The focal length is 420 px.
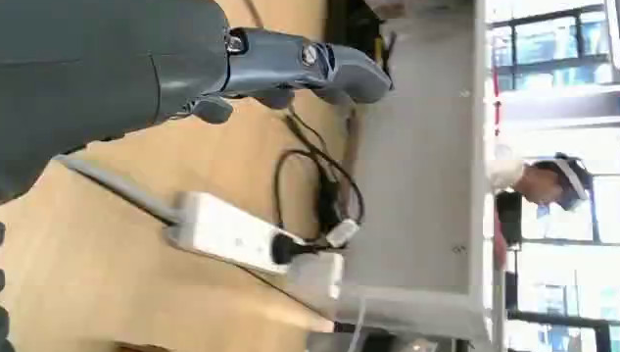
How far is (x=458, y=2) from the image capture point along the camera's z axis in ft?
2.507

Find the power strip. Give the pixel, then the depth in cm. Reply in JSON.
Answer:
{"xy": [240, 236], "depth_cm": 37.2}

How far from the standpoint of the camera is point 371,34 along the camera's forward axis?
667mm

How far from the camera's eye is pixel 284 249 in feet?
1.415

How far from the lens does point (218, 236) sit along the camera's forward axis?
1.133ft

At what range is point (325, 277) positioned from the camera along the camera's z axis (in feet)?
1.490

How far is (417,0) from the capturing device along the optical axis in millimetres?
778

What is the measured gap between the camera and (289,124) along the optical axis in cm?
50.5
